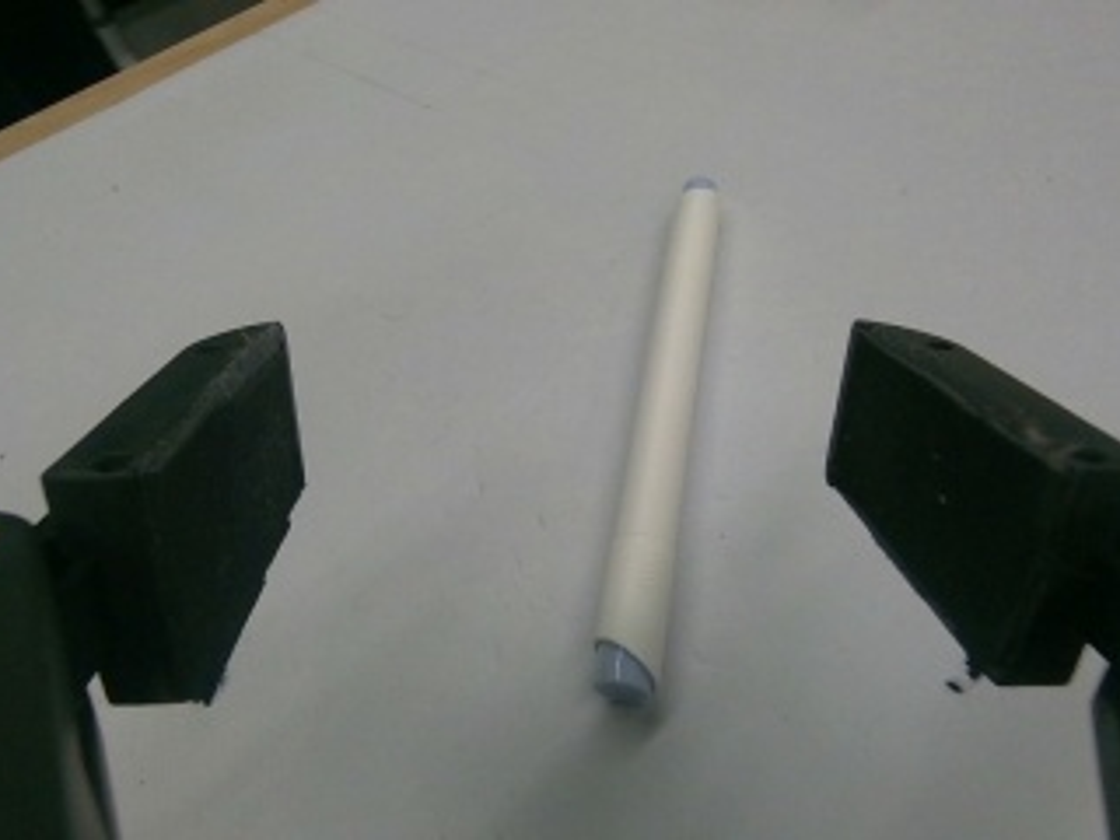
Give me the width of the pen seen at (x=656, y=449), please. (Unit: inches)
0.5 in
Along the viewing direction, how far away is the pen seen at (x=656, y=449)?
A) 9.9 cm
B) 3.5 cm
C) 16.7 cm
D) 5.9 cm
C
